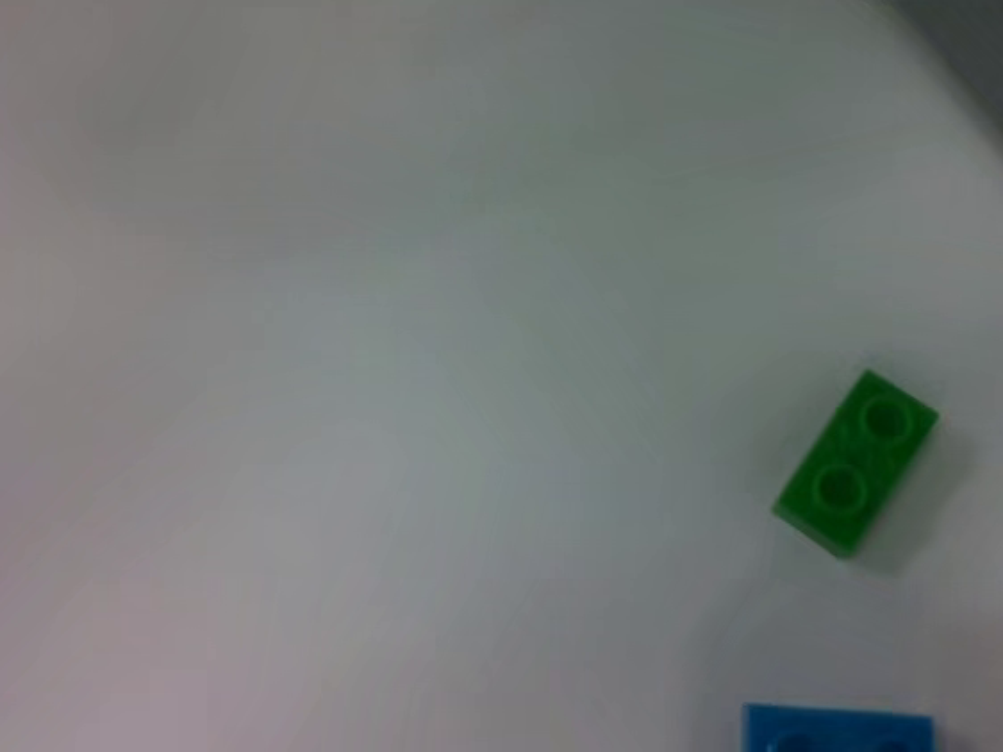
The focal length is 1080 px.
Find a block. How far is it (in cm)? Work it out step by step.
Location: (841, 488)
Edges: (808, 537), (903, 394)
Size in pixels = sqrt((903 - 808)**2 + (537 - 394)**2) = 172 px
Real size ~ 3.2 cm
Depth = focal length * real size / size in pixels = 1080 * 3.2 / 172 = 20.1 cm
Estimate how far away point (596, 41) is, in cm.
23.8
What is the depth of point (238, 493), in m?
0.21
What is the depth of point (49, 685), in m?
0.20
